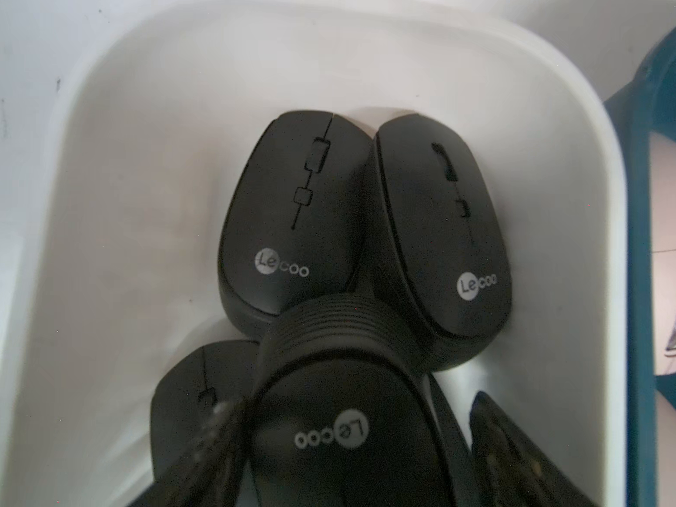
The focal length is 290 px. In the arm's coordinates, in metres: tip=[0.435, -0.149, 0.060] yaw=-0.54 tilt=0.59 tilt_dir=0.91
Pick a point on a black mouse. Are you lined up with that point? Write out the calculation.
Black mouse: at (340, 438)
Going straight down, the gripper lands at: (358, 406)
Error right in the picture ≈ -0.007 m
Error up in the picture ≈ 0.000 m
Picture right, in the arm's axes = (cos(yaw), sin(yaw)) = (cos(-0.54), sin(-0.54)) = (0.858, -0.514)
Picture up, in the arm's axes = (-sin(yaw), cos(yaw)) = (0.514, 0.858)
Move = error right · picture right + error up · picture up = -0.007 · (0.858, -0.514) + 0.000 · (0.514, 0.858) = (-0.006, 0.004) m
Target = tip + move = (0.435, -0.149) + (-0.006, 0.004) = (0.429, -0.145) m
Distance to move = √((-0.006)² + 0.004²) = 0.007 m
Lined up (within 0.02 m)? 0.007 < 0.02, so yes
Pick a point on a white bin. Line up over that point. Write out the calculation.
White bin: at (592, 210)
Going straight down, the gripper lands at: (358, 406)
Error right in the picture ≈ 0.068 m
Error up in the picture ≈ 0.057 m
Picture right, in the arm's axes = (cos(yaw), sin(yaw)) = (cos(-0.54), sin(-0.54)) = (0.858, -0.514)
Picture up, in the arm's axes = (-sin(yaw), cos(yaw)) = (0.514, 0.858)
Move = error right · picture right + error up · picture up = 0.068 · (0.858, -0.514) + 0.057 · (0.514, 0.858) = (0.088, 0.014) m
Target = tip + move = (0.435, -0.149) + (0.088, 0.014) = (0.523, -0.135) m
Distance to move = √(0.088² + 0.014²) = 0.089 m
Lined up before moving (within 0.02 m)? 0.089 ≥ 0.02, so no
